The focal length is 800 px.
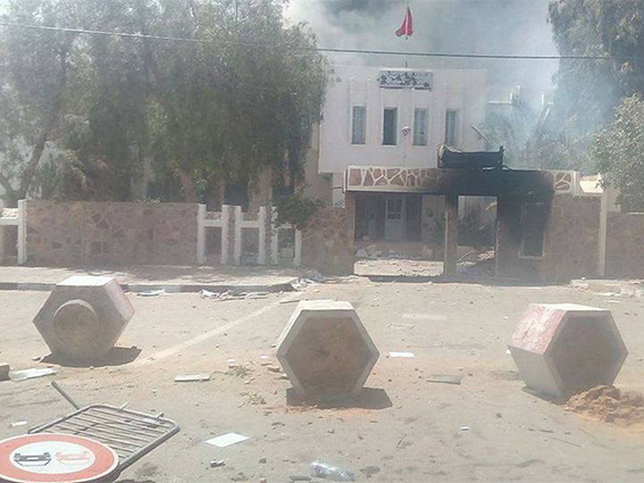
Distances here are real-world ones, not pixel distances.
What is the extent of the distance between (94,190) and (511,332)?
1768 centimetres

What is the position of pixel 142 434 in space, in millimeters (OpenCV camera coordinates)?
(-1287, 1385, 5777)

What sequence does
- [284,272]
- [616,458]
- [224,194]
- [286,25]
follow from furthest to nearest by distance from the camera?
[224,194]
[286,25]
[284,272]
[616,458]

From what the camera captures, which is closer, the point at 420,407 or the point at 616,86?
the point at 420,407

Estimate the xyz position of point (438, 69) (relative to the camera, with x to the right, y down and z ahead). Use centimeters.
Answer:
(521, -764, 3572)

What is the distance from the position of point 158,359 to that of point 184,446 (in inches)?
143

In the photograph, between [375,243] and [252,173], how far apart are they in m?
10.7

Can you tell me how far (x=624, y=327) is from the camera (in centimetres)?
1251

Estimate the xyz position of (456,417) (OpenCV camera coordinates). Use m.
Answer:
(1.14, 1.49, 6.80)

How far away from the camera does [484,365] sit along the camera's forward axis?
363 inches

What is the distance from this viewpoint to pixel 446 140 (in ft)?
118

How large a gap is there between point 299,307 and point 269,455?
195 centimetres

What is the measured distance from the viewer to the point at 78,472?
14.6ft

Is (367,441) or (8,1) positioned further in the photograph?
(8,1)

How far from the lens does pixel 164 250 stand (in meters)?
22.6

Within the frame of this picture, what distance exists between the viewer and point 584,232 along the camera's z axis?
22216mm

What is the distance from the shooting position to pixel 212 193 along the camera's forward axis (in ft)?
98.8

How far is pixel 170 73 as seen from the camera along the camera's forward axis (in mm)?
23583

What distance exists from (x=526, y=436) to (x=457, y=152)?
687 inches

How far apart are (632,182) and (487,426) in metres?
14.0

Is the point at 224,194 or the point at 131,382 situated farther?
the point at 224,194

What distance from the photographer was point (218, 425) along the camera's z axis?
6573 millimetres

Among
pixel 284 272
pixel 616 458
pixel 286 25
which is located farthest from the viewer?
pixel 286 25
